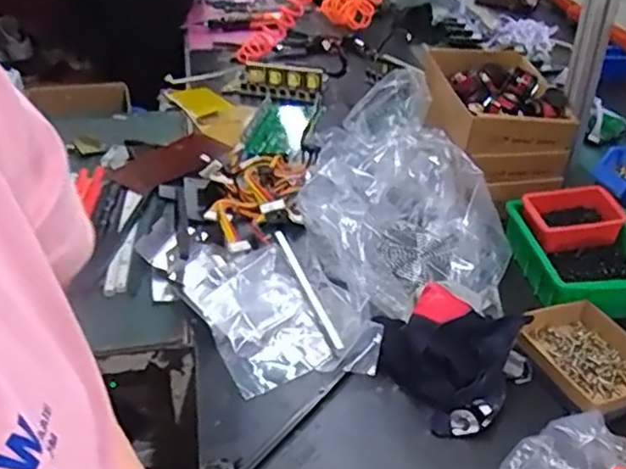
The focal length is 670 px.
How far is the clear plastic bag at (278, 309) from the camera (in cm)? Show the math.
Edges: (184, 302), (364, 302)
Real size: about 24.9 cm
Size in the image = 364 - 184 = 180 px
Distance = focal length * real size / size in the image = 670 * 24.9 / 180 = 92.7 cm
